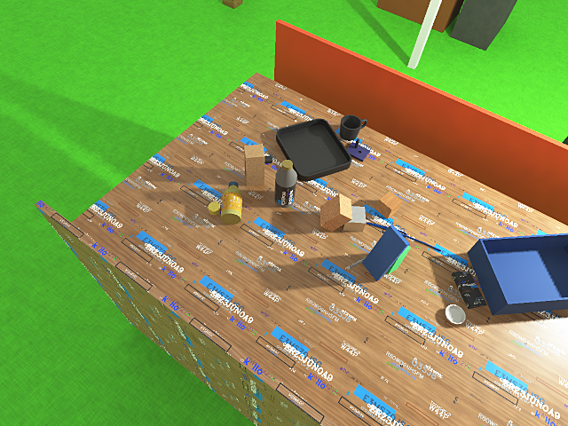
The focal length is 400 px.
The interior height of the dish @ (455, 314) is 12 mm.
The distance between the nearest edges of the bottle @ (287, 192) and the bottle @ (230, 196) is 99 mm.
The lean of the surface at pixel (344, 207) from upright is 57 deg.
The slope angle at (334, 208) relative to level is 56 deg.
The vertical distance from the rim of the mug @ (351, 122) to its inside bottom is 56 mm.
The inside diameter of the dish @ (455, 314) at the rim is 48 mm.
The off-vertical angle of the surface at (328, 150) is 90 deg.
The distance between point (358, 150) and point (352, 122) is 115 mm.
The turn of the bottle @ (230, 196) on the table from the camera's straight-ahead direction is 5 deg.
